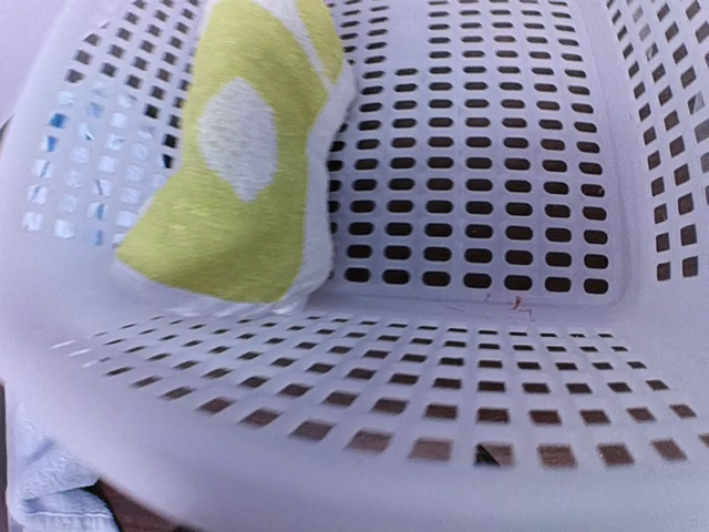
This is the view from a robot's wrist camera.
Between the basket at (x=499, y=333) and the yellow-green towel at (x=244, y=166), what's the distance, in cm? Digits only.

10.2

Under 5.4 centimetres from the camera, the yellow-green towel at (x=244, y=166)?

No.

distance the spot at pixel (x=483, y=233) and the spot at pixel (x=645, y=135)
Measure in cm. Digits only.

8.1

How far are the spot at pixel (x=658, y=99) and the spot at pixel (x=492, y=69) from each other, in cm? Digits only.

7.5

